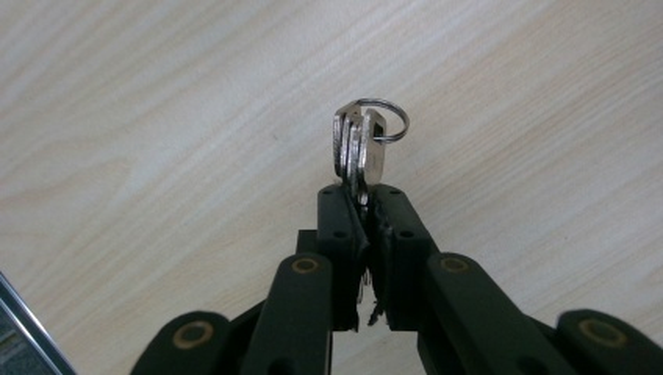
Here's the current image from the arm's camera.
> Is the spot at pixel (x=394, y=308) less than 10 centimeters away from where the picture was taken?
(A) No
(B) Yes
(B)
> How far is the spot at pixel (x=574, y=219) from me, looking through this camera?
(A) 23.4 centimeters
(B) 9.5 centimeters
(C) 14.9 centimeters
(C)
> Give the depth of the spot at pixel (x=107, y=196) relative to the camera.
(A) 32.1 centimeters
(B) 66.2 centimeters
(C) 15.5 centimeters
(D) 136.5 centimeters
(C)
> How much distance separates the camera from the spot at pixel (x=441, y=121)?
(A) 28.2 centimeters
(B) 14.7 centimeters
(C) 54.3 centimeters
(B)
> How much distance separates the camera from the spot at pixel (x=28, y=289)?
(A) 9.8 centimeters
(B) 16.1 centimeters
(B)
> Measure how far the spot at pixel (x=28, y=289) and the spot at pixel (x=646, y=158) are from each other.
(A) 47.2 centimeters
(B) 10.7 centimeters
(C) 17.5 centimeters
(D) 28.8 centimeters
(D)
